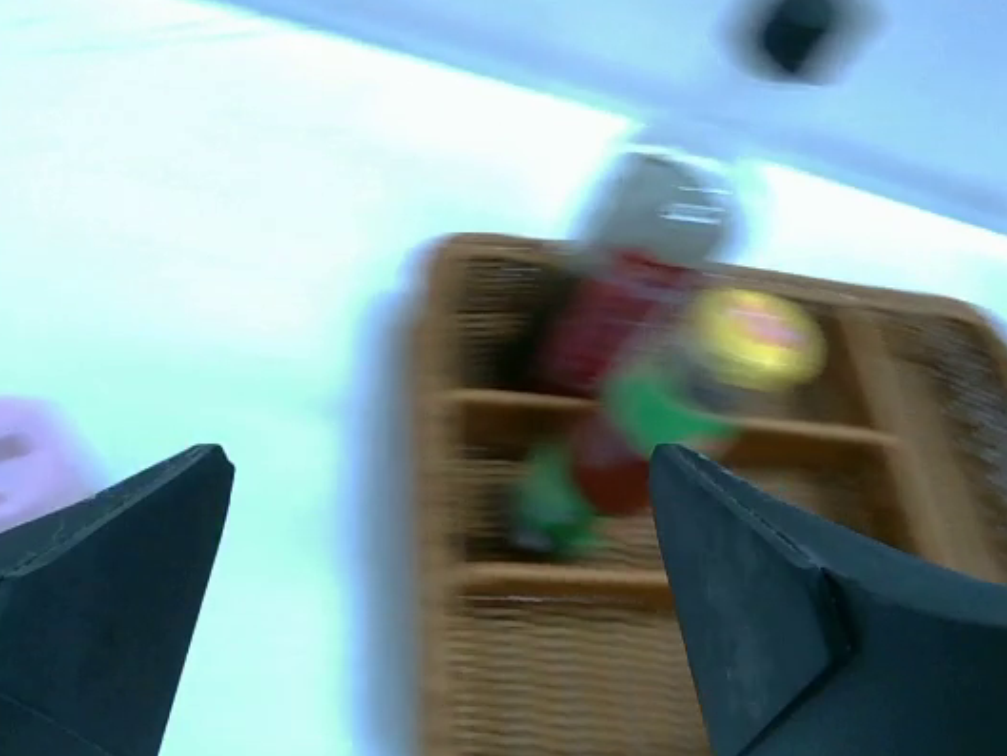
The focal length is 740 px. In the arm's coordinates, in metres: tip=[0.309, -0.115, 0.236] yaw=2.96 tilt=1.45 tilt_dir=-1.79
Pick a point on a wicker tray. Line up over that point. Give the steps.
Wicker tray: at (560, 711)
Going straight down, the gripper lands at: (319, 673)
Offset right in the picture: about 0.111 m
Offset up in the picture: about -0.014 m
Picture right, in the arm's axes = (cos(yaw), sin(yaw)) = (cos(2.96), sin(2.96)) = (-0.984, 0.181)
Picture up, in the arm's axes = (-sin(yaw), cos(yaw)) = (-0.181, -0.984)
Move = offset right * picture right + offset up * picture up = 0.111 * (-0.984, 0.181) + (-0.014) * (-0.181, -0.984) = (-0.107, 0.034) m
Target = tip + move = (0.309, -0.115) + (-0.107, 0.034) = (0.202, -0.081) m
Length of the move = sqrt((-0.107)^2 + 0.034^2) = 0.112 m
Lined up to begin with (within 0.02 m)? 0.112 >= 0.02, so no
